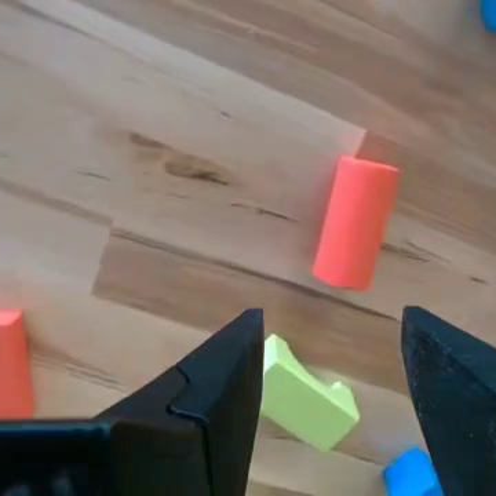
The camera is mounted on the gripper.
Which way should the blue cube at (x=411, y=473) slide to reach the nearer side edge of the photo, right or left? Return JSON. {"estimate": "right"}
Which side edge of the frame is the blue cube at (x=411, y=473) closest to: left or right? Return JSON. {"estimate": "right"}
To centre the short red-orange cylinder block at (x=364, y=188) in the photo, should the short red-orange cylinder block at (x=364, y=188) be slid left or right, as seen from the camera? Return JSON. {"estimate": "left"}
